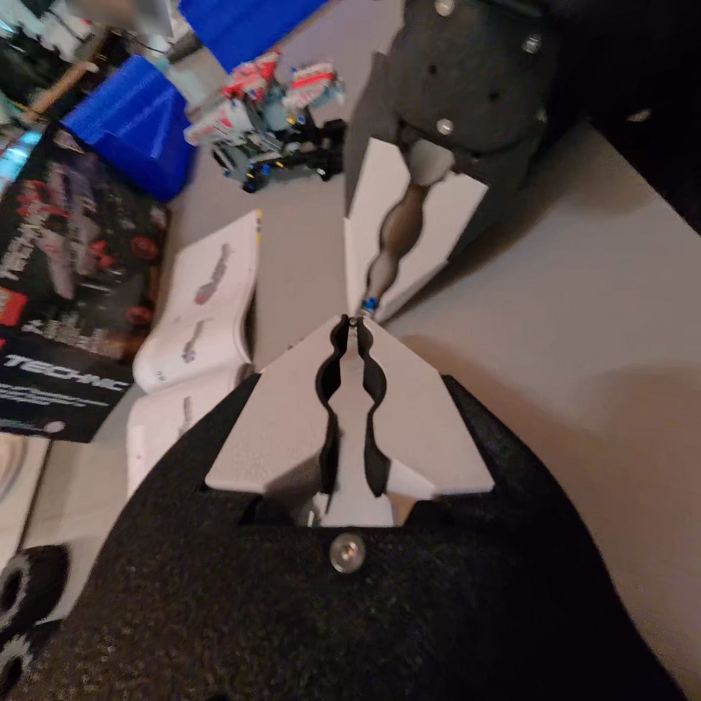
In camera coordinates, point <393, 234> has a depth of 23.7 centimeters.
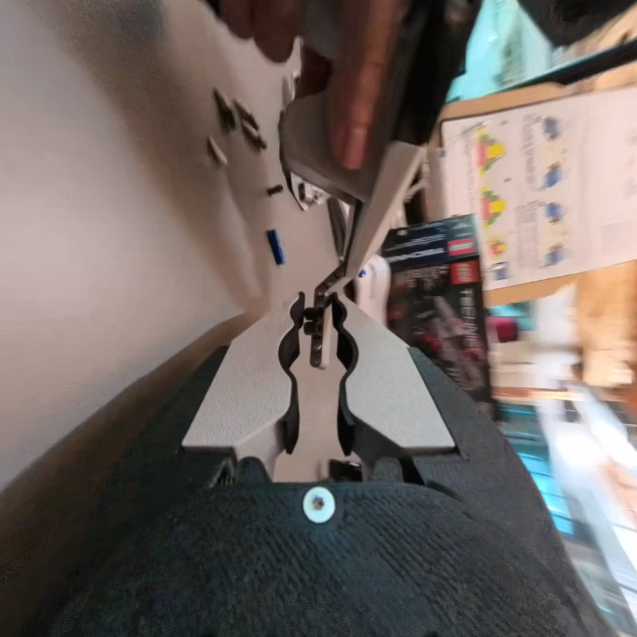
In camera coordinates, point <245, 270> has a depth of 15.9 centimeters.
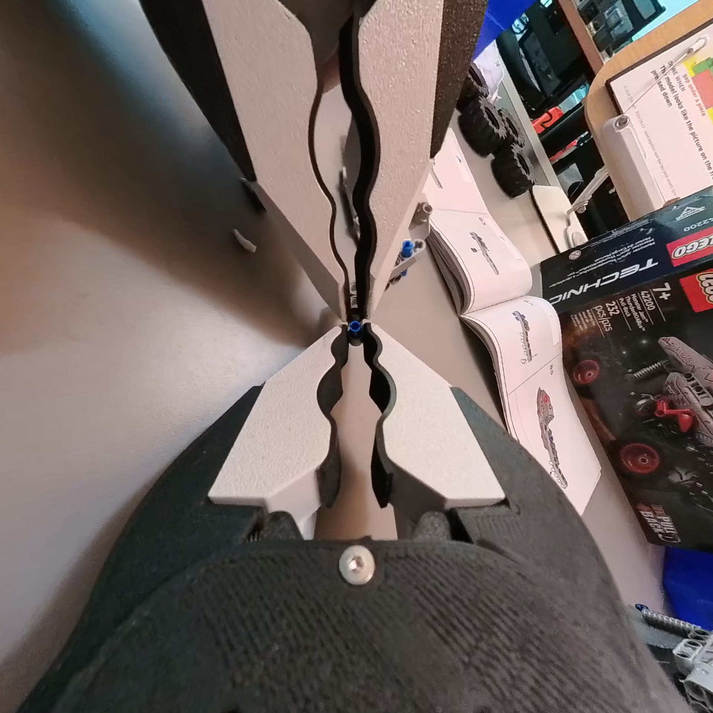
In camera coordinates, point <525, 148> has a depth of 46.6 centimeters.
